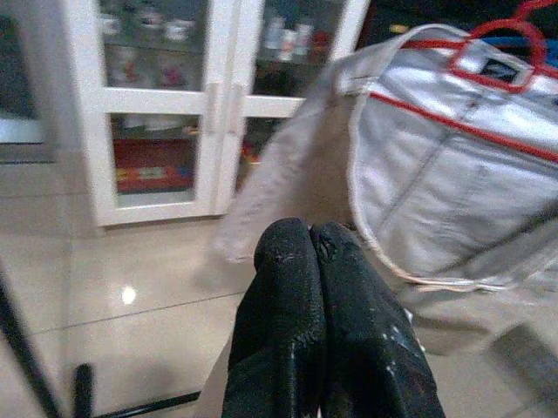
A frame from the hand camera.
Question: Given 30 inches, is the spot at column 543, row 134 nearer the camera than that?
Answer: Yes

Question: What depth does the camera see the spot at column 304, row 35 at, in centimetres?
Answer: 100.0

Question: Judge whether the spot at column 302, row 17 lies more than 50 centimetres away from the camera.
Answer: Yes

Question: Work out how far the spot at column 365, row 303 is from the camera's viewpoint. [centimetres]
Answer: 6.3

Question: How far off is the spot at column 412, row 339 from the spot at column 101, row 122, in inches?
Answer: 38.4

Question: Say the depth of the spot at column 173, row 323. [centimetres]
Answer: 89.3

